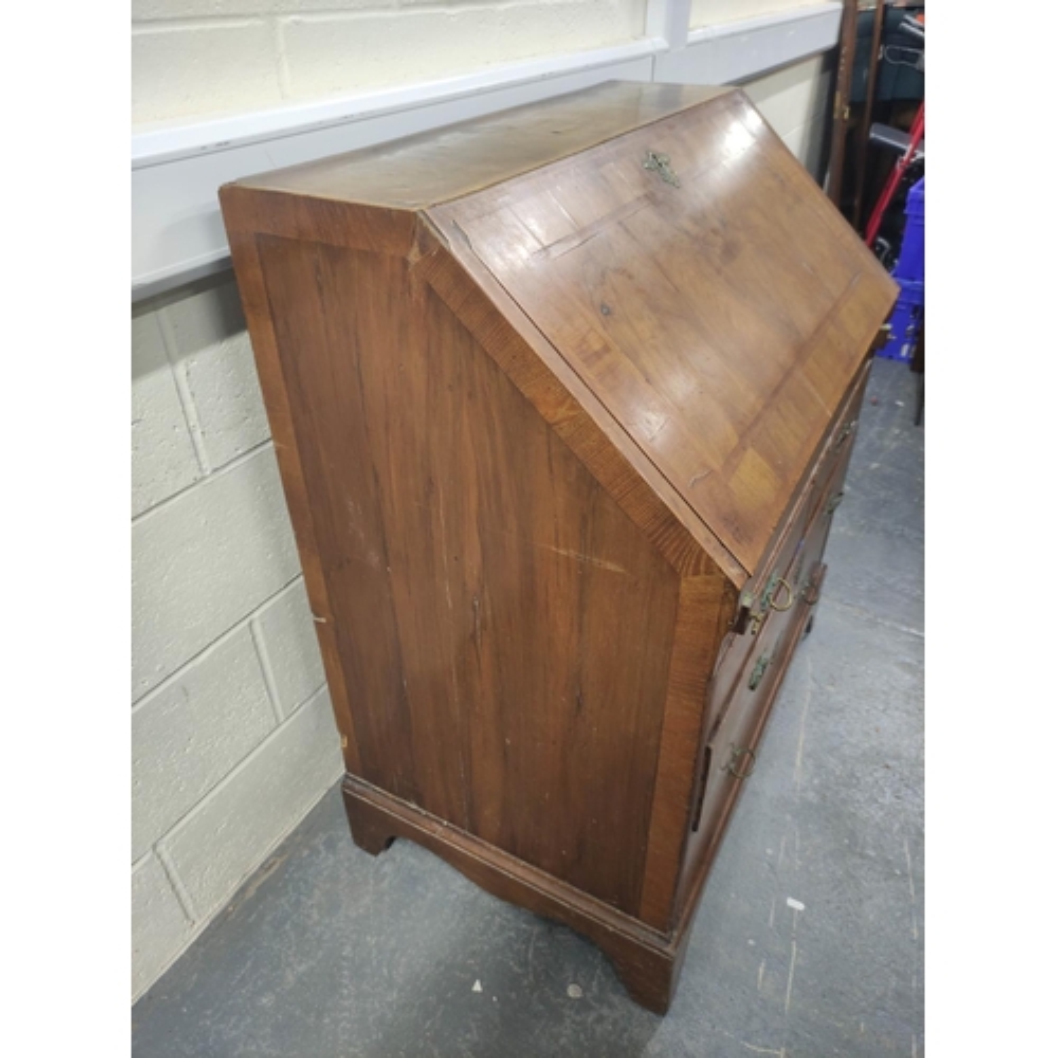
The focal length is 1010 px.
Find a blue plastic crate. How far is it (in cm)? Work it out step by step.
Pixel: (908, 280)
Edges: (900, 358), (923, 176)
Size in pixels = sqrt((923 - 900)^2 + (358 - 176)^2) = 183 px
Real size ≈ 51.1 cm
Distance from the camera = focal length * real size / size in pixels = 1010 * 51.1 / 183 = 282.0 cm
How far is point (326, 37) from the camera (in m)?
1.16
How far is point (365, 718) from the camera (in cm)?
133.7
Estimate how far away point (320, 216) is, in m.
0.94
